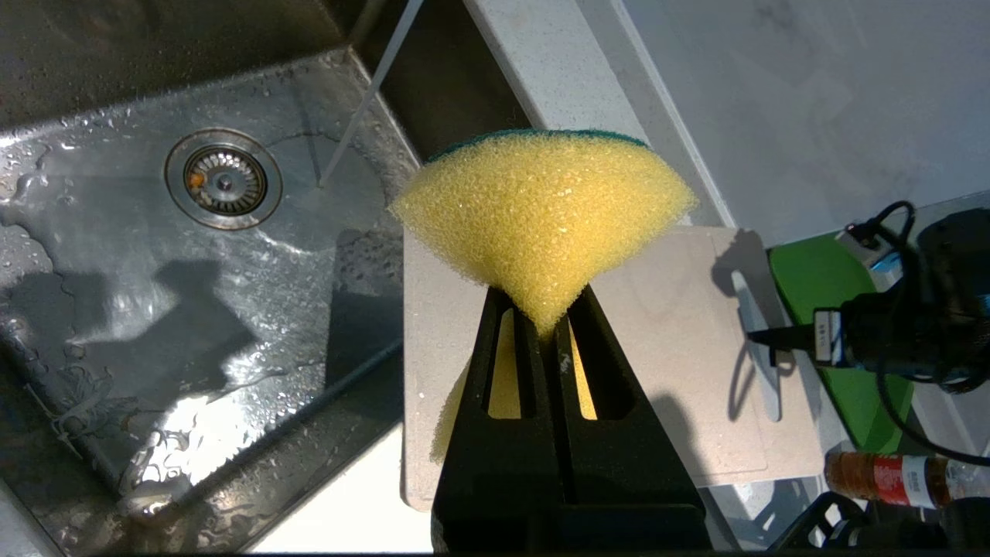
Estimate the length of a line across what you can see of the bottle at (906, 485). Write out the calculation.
Physical size ≈ 5.7 cm
Edges: (905, 505), (908, 456)
Size in pixels = √((908 - 905)² + (505 - 456)²) = 49 px
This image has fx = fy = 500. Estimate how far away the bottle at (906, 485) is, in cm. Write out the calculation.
Distance = focal length × physical size / size in pixels = 500 × 5.7 / 49 = 58.2 cm
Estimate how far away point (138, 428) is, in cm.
36.3
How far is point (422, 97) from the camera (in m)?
0.48
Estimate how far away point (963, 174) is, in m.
0.38
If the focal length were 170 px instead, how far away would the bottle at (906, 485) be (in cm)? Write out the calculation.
Distance = focal length × physical size / size in pixels = 170 × 5.7 / 49 = 19.8 cm
